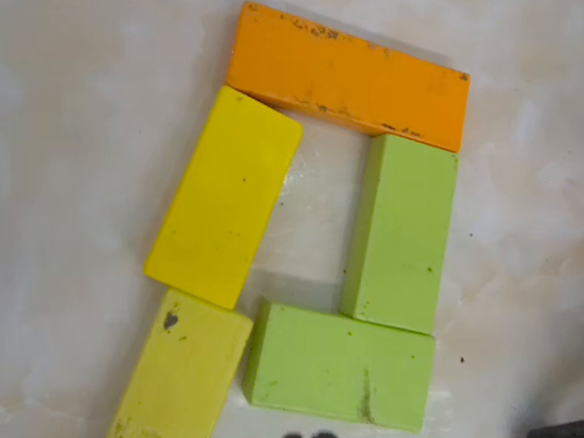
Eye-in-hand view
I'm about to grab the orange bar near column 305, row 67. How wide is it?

2.9 cm

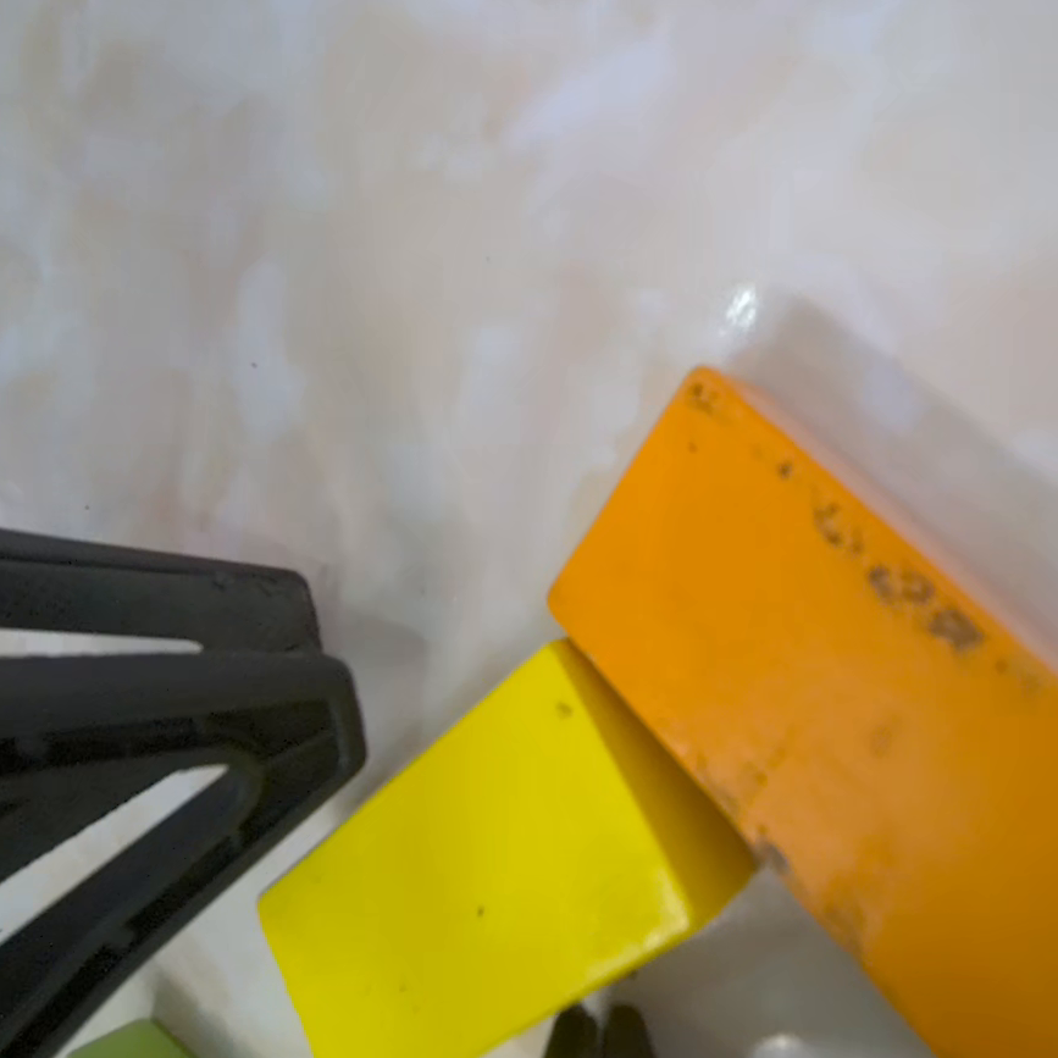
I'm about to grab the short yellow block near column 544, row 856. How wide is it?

3.0 cm

